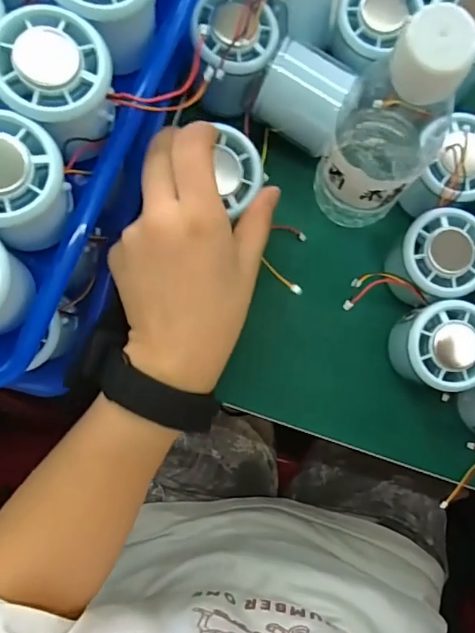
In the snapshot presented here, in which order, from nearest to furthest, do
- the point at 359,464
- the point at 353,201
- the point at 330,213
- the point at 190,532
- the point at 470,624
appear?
the point at 353,201 → the point at 330,213 → the point at 190,532 → the point at 359,464 → the point at 470,624

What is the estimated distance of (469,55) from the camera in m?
0.205

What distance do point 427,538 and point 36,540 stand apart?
0.400m

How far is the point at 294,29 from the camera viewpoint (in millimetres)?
348

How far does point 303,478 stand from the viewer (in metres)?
0.566

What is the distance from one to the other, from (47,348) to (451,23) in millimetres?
266

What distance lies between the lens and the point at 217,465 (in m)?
0.522

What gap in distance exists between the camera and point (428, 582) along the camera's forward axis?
18.12 inches

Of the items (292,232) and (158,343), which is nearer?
(158,343)

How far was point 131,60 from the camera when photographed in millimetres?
301

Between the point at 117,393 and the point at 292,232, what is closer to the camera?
the point at 117,393

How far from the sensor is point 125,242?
0.277 metres

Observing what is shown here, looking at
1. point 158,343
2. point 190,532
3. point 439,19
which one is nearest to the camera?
point 439,19

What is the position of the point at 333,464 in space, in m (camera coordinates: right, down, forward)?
(0.110, 0.171, 0.553)

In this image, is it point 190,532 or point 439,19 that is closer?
point 439,19

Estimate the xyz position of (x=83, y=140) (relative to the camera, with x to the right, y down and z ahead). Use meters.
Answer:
(-0.082, -0.094, 0.283)

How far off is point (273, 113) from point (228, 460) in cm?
35.0

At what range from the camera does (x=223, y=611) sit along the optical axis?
323 mm

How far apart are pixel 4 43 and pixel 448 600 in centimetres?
112.6

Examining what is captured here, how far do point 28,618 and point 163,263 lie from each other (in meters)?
0.211

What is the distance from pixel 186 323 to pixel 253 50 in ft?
0.622

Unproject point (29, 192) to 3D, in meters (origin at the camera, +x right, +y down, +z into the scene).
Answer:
(-0.101, -0.060, 0.258)

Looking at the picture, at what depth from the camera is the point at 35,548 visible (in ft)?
0.933
